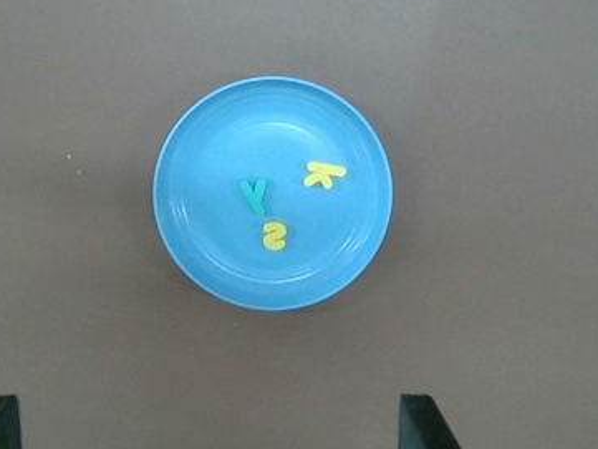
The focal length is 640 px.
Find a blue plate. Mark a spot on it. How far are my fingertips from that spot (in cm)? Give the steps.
Where the fingertips would meet: at (211, 409), depth: about 16.4 cm
Blue plate: at (274, 188), depth: about 55.2 cm
Forward = object depth - fingertip depth = 55.2 - 16.4 = 38.8 cm
Right of the fingertips: about 2.9 cm
Down from the fingertips: about -4.4 cm
Straight-line distance = sqrt(forward^2 + right^2 + down^2) = sqrt(38.8^2 + 2.9^2 + (-4.4)^2) = 39.2 cm
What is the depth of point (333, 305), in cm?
57.0
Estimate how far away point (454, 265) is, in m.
0.56
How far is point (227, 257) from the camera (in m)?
0.56
